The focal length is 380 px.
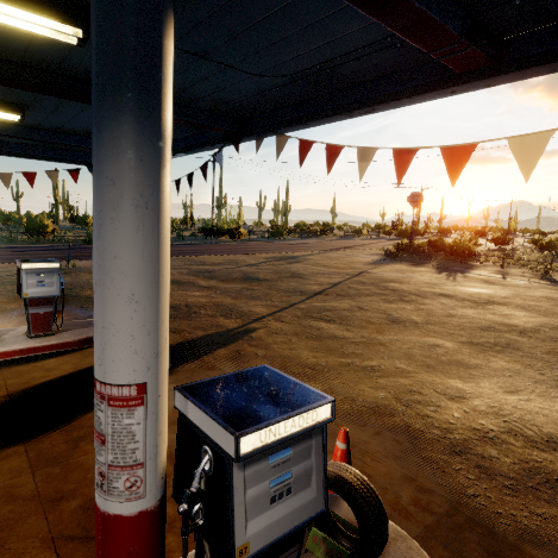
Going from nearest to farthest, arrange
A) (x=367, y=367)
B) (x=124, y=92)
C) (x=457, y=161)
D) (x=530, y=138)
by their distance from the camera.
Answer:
(x=124, y=92), (x=530, y=138), (x=457, y=161), (x=367, y=367)

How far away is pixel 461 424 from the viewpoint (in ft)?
18.2

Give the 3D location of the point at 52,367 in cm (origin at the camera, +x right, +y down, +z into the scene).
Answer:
(-401, 156, 662)

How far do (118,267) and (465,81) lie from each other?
3469 mm

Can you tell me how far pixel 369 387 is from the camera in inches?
261

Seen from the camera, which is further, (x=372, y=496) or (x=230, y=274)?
(x=230, y=274)

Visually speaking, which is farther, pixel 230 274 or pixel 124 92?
pixel 230 274

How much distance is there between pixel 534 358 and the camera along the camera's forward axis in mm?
8446

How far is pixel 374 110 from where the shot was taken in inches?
167

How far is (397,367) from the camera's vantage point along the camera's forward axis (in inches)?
302

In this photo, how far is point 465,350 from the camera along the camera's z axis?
8.87 m

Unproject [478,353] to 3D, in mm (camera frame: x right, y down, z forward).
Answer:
(4414, 1653, 8675)

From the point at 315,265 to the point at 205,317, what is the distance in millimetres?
11205

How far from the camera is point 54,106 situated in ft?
18.3

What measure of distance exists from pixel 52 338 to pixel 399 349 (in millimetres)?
7321

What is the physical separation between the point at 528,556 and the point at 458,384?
12.2 feet

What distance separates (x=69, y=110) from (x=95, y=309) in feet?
18.9

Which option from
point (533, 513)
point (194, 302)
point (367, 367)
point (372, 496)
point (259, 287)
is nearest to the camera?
point (372, 496)

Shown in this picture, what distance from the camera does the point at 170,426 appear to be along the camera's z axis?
16.5 feet

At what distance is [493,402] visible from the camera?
626 cm

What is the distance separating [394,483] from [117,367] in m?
3.84

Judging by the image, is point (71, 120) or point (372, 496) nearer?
point (372, 496)

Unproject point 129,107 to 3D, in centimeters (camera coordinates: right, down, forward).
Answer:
(-50, -57, 124)
